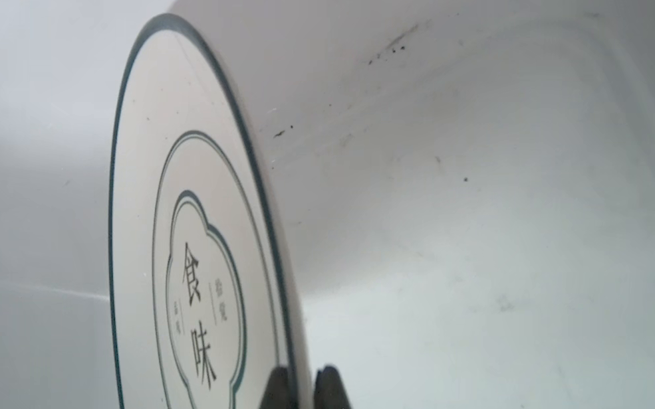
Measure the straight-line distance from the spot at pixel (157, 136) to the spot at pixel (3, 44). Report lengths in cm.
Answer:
About 8.9 cm apart.
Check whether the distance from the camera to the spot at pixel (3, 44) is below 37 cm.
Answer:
yes
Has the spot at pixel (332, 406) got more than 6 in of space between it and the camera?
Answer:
no
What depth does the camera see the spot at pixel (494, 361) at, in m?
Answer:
It's about 0.179 m away.
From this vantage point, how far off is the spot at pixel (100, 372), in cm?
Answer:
About 21.8 cm.
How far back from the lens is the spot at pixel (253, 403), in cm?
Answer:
It's 14.8 cm away.
